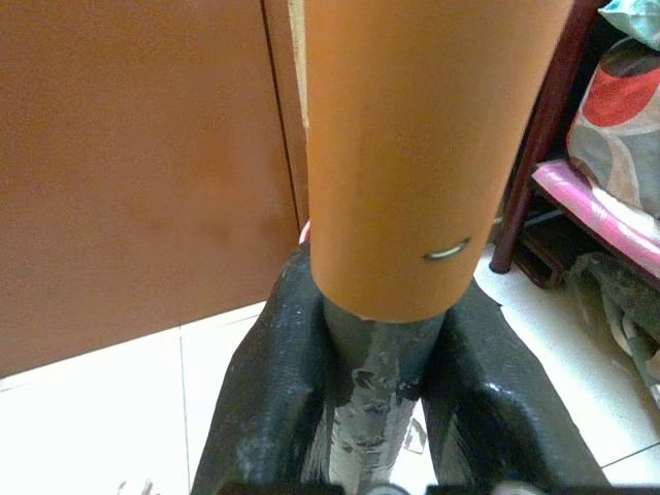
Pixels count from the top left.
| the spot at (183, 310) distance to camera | 98.7 centimetres |
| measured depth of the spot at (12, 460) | 81.2 centimetres |
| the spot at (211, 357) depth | 94.3 centimetres |
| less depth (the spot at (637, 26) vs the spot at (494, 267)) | the spot at (637, 26) |
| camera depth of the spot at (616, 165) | 71.5 centimetres |
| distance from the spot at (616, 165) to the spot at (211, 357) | 88.3 centimetres |
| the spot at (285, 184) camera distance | 86.2 centimetres |
